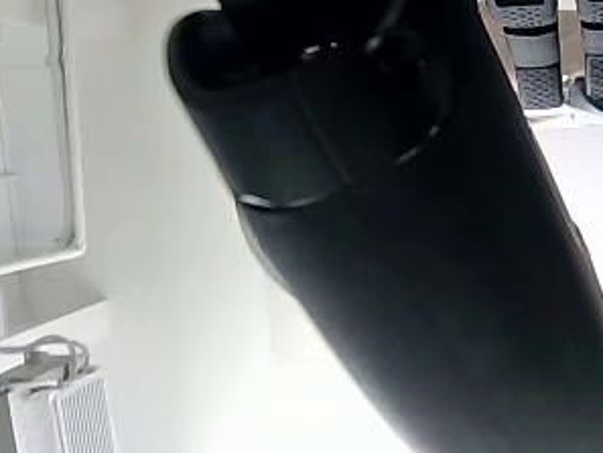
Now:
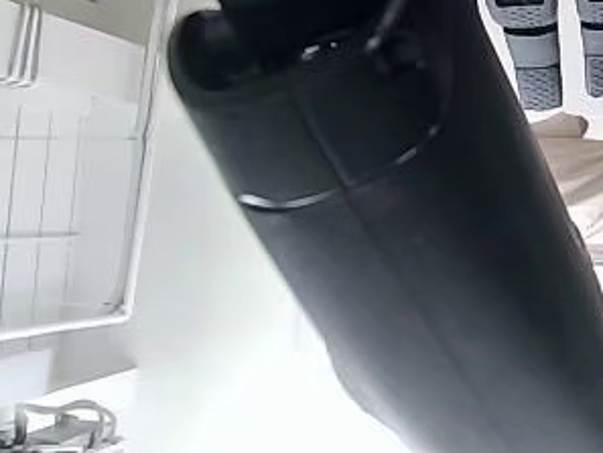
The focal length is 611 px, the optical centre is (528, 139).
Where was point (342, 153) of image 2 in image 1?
on the gripper
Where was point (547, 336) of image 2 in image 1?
on the gripper
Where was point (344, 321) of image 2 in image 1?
on the gripper
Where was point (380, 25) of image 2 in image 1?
on the gripper
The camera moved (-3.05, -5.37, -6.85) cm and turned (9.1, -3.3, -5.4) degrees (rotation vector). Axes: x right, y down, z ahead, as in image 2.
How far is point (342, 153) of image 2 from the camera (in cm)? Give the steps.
Match in image 1: it moves with the camera, so can't triangulate
Estimated depth ≈ 5.5 cm
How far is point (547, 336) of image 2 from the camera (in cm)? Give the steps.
Match in image 1: it moves with the camera, so can't triangulate
Estimated depth ≈ 6.8 cm
